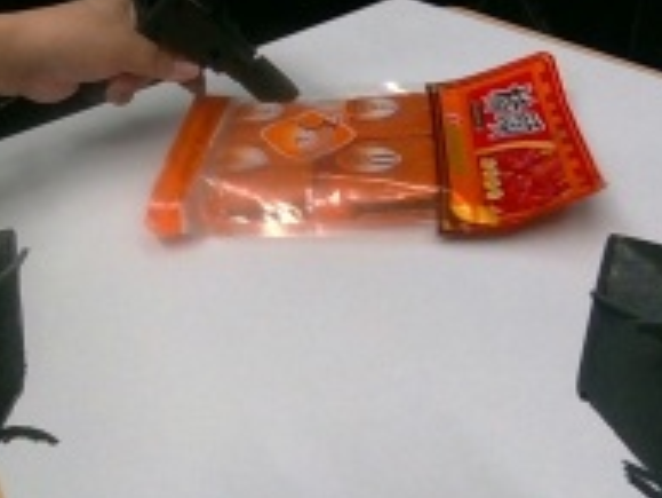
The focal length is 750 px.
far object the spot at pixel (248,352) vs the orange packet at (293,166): the orange packet at (293,166)
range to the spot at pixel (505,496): 29.4 cm
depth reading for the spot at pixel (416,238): 42.8 cm
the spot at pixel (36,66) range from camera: 46.6 cm
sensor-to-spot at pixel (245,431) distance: 32.6 cm
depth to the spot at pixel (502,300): 38.2 cm
